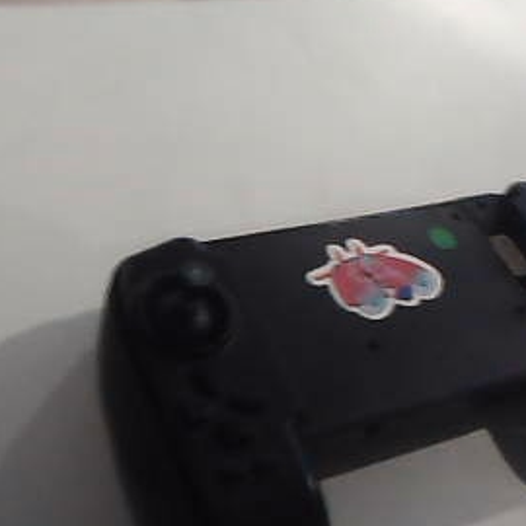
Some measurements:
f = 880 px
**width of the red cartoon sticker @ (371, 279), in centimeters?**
3.7 centimeters

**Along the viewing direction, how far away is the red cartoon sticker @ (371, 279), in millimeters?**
324 millimeters

